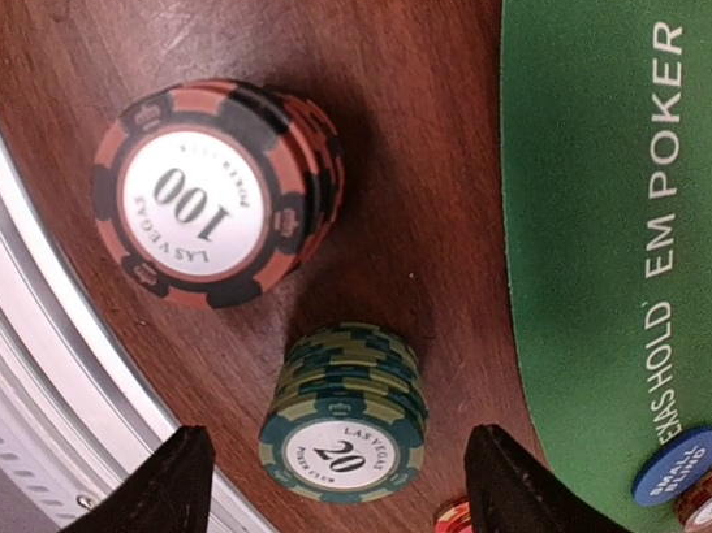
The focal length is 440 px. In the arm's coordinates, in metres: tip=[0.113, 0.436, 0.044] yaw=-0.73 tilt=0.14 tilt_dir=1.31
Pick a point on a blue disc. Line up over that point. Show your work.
Blue disc: at (654, 480)
Going straight down, the gripper lands at: (339, 452)
Offset right in the picture ≈ 0.132 m
Offset up in the picture ≈ -0.068 m
Picture right, in the arm's axes = (cos(yaw), sin(yaw)) = (cos(-0.73), sin(-0.73)) = (0.745, -0.667)
Picture up, in the arm's axes = (-sin(yaw), cos(yaw)) = (0.667, 0.745)
Move = offset right × picture right + offset up × picture up = 0.132 × (0.745, -0.667) + (-0.068) × (0.667, 0.745) = (0.053, -0.139) m
Goal = tip + move = (0.113, 0.436) + (0.053, -0.139) = (0.166, 0.297) m
Distance to move = √(0.053² + (-0.139)²) = 0.149 m
Lined up to begin with (within 0.02 m)? 0.149 ≥ 0.02, so no
